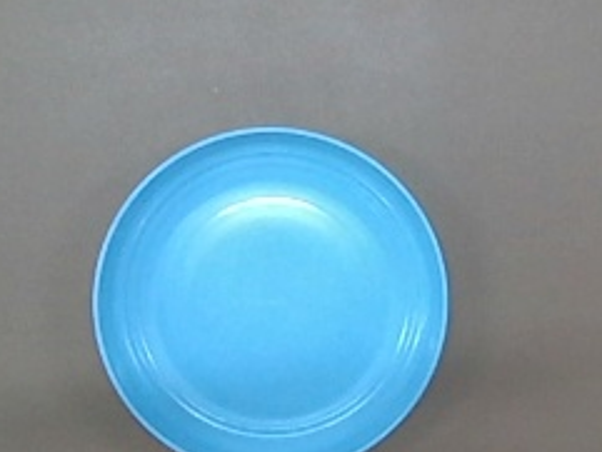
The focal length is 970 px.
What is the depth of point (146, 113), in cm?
54.9
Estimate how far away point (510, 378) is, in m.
0.580
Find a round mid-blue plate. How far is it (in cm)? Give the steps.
Location: (273, 275)
Opposite edges: (93, 302), (445, 302)
Span in the image = 445 - 93 = 352 px
True span ~ 19.7 cm
Depth = focal length * true span / span in the image = 970 * 19.7 / 352 = 54.3 cm
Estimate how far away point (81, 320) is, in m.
0.557
